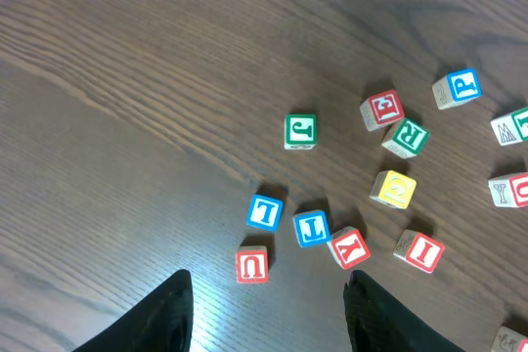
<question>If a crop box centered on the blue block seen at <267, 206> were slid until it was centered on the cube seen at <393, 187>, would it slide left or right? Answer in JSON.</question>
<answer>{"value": "right"}</answer>
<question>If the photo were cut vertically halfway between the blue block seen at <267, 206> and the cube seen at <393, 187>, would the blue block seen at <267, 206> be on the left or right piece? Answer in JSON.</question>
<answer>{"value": "left"}</answer>
